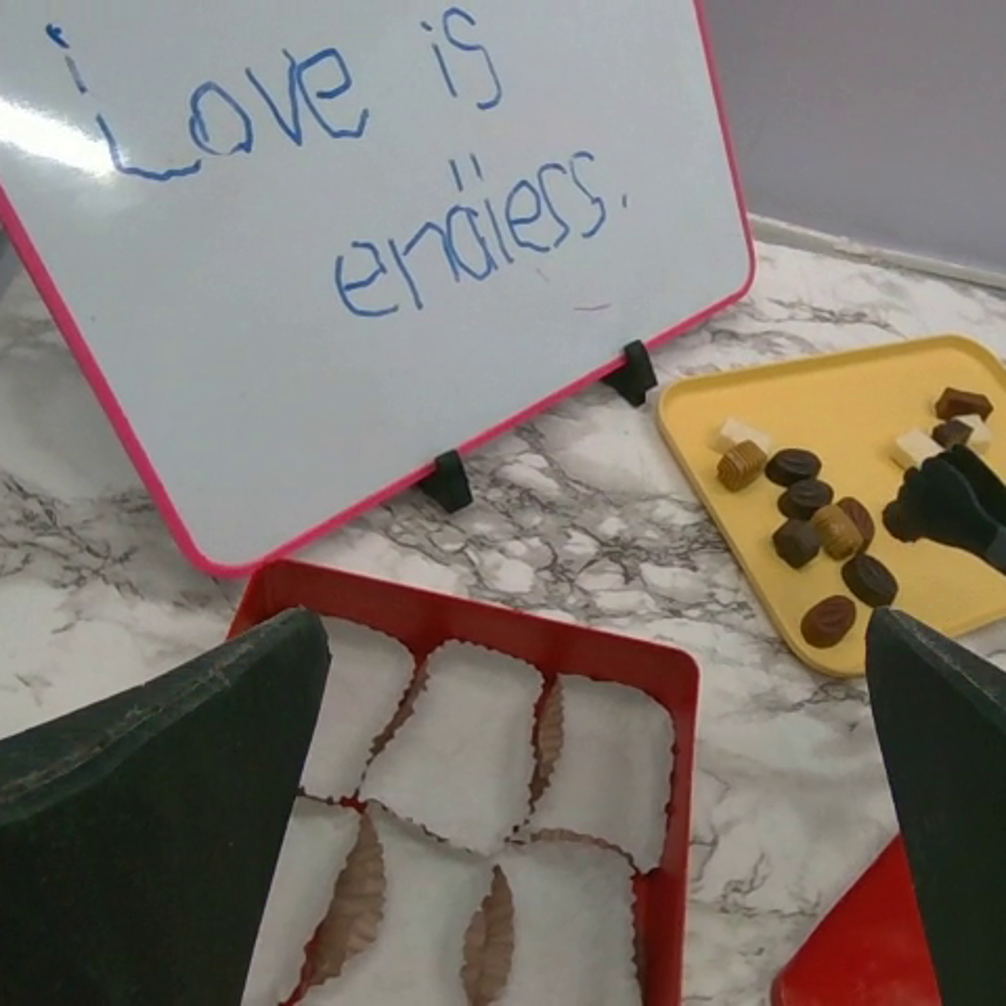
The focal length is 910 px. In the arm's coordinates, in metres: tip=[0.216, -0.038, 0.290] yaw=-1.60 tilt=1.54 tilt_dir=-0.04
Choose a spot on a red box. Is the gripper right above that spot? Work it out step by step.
Red box: pixel (422, 617)
Spot straight below the gripper: (434, 978)
Gap right in the picture: about -0.026 m
Gap up in the picture: about 0.142 m
Picture right, in the arm's axes = (cos(yaw), sin(yaw)) = (cos(-1.60), sin(-1.60)) = (-0.029, -1.000)
Picture up, in the arm's axes = (-sin(yaw), cos(yaw)) = (1.000, -0.029)
Move = gap right * picture right + gap up * picture up = -0.026 * (-0.029, -1.000) + 0.142 * (1.000, -0.029) = (0.143, 0.022) m
Target = tip + move = (0.216, -0.038) + (0.143, 0.022) = (0.359, -0.016) m
Length of the move = sqrt(0.143^2 + 0.022^2) = 0.145 m
Lined up (within 0.02 m)? 0.145 >= 0.02, so no
